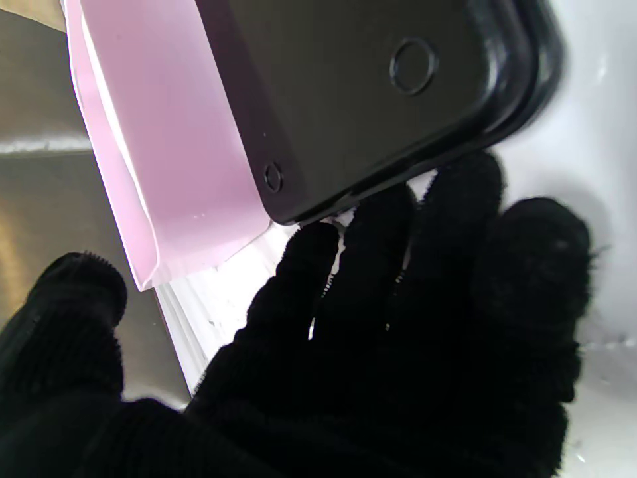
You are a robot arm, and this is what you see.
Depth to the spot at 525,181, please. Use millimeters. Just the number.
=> 99
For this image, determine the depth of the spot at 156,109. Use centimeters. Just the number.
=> 15.9
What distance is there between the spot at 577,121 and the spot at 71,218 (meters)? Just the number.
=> 0.568
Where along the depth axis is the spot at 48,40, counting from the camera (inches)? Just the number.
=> 21.2
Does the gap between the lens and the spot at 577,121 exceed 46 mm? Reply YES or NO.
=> YES
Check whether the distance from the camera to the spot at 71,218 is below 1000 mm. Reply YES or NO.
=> YES
